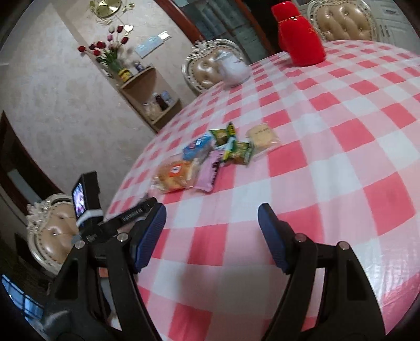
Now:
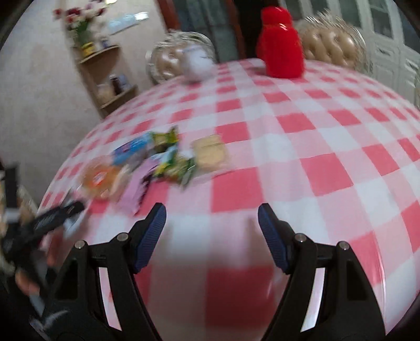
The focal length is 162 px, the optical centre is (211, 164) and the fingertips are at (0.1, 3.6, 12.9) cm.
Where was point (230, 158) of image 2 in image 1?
[278, 137]
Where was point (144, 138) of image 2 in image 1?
[207, 135]
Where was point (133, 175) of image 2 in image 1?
[202, 165]
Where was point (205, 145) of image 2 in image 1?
[257, 131]
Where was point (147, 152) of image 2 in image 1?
[212, 146]
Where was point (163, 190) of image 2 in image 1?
[230, 170]
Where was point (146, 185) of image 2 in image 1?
[215, 170]
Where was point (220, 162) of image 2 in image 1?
[271, 140]
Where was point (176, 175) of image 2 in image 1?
[239, 156]
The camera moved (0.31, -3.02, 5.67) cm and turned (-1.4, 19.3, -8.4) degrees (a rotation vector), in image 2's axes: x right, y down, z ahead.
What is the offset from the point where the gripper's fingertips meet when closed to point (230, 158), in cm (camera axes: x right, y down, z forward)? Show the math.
Same point in image 1: (278, 137)
Lens distortion: too large to triangulate
Depth ≈ 20.5 cm
Right of the camera = (x - centre x) · depth / focal length = (230 - 211) · 20.5 / 162 = 2.4 cm
Down from the camera = (y - centre y) · depth / focal length = (158 - 164) · 20.5 / 162 = -0.8 cm
Offset = (right, down, depth) - fingertips = (2.4, -0.8, 20.5) - (0.1, 3.6, 12.9) = (2.3, -4.4, 7.6) cm
Between the fingers? no
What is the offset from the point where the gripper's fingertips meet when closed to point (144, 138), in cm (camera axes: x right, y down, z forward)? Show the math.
Same point in image 1: (207, 135)
Lens distortion: too large to triangulate
Depth ≈ 23.1 cm
Right of the camera ≈ -10.4 cm
Down from the camera ≈ -4.0 cm
Offset = (right, down, depth) - fingertips = (-10.4, -4.0, 23.1) - (0.1, 3.6, 12.9) = (-10.5, -7.6, 10.2) cm
Between the fingers? no
